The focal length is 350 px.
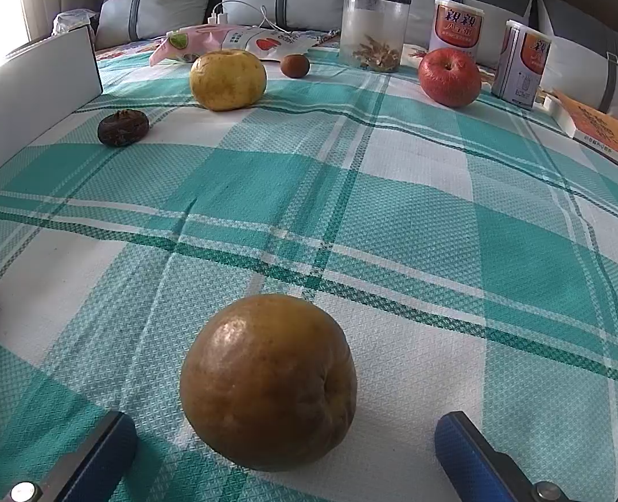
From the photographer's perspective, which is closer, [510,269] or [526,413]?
[526,413]

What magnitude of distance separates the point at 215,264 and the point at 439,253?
0.104 meters

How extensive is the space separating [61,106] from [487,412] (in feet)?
1.472

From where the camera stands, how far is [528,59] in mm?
342

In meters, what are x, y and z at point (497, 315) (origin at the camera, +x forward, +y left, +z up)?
(0.137, -0.083, -0.025)

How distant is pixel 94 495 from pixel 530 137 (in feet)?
1.396

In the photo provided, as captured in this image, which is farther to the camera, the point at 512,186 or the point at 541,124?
the point at 541,124

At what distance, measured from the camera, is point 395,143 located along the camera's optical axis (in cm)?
24.3

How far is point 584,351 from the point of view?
0.409ft

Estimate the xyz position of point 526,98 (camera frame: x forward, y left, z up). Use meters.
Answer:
(0.380, -0.292, 0.218)

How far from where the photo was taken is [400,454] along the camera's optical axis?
0.310ft

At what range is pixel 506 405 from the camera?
10.7 centimetres

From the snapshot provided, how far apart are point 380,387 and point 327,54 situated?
1.574 feet

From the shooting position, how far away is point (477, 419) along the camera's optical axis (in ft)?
0.339

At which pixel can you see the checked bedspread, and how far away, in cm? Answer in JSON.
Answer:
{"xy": [479, 241], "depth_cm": 17.1}

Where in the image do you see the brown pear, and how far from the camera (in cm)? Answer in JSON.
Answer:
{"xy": [268, 381], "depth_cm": 6.9}

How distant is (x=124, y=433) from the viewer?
83 millimetres

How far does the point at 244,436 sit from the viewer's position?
0.067 meters

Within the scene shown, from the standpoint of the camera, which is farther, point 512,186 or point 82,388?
point 512,186

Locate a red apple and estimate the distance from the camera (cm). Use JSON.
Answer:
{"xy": [449, 76], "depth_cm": 30.1}
